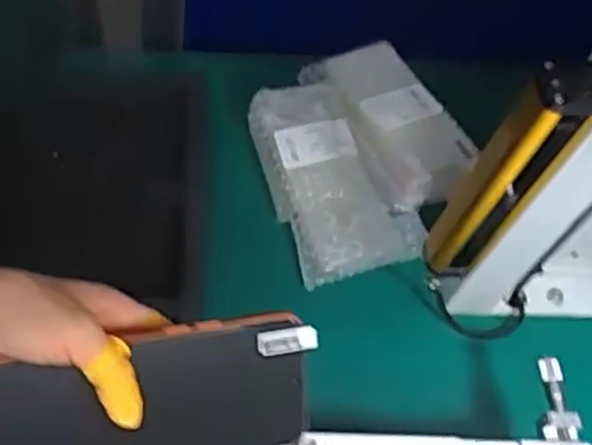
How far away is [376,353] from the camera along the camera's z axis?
2.167 ft

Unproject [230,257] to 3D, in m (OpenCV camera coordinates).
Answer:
(-0.061, 0.032, 0.693)

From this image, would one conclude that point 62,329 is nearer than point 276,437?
Yes

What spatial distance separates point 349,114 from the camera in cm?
69.0

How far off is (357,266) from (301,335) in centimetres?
24.9

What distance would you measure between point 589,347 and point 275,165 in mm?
298

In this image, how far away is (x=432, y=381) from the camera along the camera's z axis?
651mm

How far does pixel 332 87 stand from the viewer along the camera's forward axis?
0.713 metres

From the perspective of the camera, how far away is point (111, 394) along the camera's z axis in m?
0.359

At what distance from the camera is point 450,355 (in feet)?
2.141

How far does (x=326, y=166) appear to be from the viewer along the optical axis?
0.662 metres

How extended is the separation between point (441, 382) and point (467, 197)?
0.754 ft

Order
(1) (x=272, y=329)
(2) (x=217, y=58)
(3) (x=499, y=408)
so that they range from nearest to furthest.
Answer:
1. (1) (x=272, y=329)
2. (3) (x=499, y=408)
3. (2) (x=217, y=58)

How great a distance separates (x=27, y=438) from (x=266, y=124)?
0.387 metres

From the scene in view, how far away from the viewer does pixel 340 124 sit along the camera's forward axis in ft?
2.225

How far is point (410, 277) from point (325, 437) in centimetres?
20.4

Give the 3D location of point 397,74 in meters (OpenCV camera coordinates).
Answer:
(0.094, -0.139, 0.728)

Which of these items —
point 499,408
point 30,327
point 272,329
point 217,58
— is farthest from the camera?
point 217,58

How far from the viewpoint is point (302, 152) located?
0.667 metres

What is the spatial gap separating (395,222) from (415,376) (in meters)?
0.129

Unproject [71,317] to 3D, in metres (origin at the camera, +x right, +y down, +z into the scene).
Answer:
(-0.104, 0.044, 0.345)

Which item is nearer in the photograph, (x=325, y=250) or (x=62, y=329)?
(x=62, y=329)
